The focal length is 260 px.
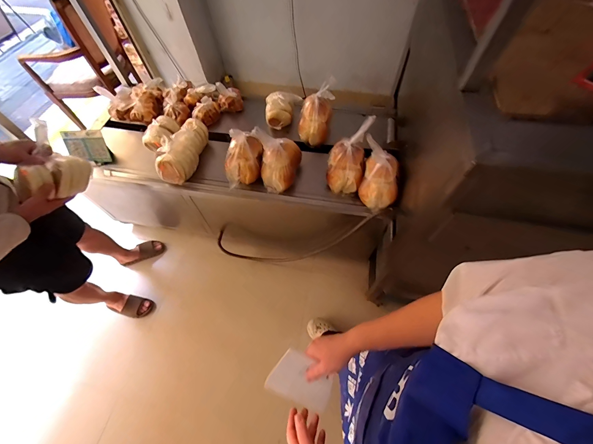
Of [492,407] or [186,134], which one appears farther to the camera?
[186,134]

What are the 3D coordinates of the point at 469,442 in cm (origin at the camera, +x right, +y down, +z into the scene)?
(14.4, 18.4, 21.6)

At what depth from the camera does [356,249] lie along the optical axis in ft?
4.445

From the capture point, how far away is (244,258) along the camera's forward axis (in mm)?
1469

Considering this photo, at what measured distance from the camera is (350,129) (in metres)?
1.391

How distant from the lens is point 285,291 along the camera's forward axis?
4.854 feet

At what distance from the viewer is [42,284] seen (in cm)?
88.0

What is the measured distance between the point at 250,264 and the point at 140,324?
63.7 centimetres

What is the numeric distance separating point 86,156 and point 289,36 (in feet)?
4.940

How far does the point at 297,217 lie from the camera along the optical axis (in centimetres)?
120.7

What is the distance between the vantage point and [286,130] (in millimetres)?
1351

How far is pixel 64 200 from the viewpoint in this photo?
0.818m

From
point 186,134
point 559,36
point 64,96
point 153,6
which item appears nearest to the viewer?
point 559,36

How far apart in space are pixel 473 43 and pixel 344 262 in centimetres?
104.6

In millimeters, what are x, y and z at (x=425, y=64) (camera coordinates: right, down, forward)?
(471, -574, 948)

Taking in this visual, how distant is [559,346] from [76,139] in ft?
5.241

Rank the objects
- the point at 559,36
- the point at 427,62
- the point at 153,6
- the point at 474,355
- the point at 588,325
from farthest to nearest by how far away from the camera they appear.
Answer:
the point at 153,6 > the point at 427,62 > the point at 559,36 > the point at 474,355 > the point at 588,325

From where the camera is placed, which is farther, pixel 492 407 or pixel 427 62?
pixel 427 62

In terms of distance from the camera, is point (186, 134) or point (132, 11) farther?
point (132, 11)

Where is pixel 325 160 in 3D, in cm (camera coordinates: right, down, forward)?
(13.5, -28.9, 121.4)

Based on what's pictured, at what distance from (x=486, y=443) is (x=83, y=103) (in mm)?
2655

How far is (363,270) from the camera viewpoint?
1418 mm

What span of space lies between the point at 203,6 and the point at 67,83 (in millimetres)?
1121
